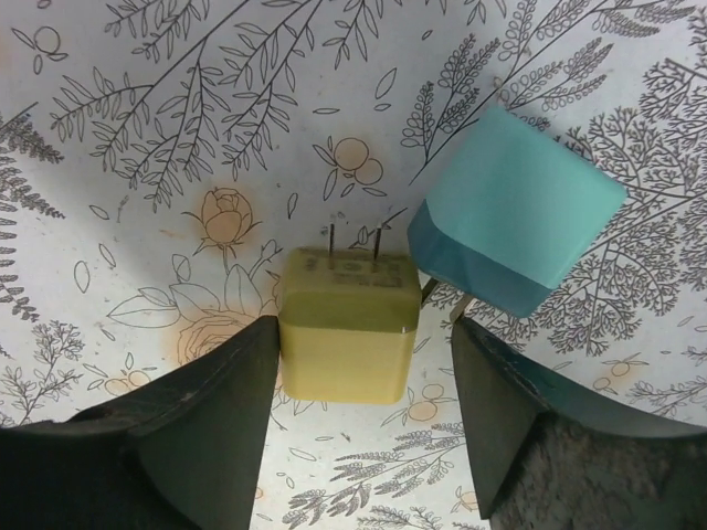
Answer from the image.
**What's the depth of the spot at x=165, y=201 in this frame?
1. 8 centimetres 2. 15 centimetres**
2. 15 centimetres

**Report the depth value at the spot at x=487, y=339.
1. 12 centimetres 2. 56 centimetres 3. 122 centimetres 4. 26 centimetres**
1. 12 centimetres

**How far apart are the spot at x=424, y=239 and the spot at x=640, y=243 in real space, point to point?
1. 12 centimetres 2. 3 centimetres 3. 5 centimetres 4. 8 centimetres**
4. 8 centimetres

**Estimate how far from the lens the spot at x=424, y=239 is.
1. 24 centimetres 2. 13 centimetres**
2. 13 centimetres

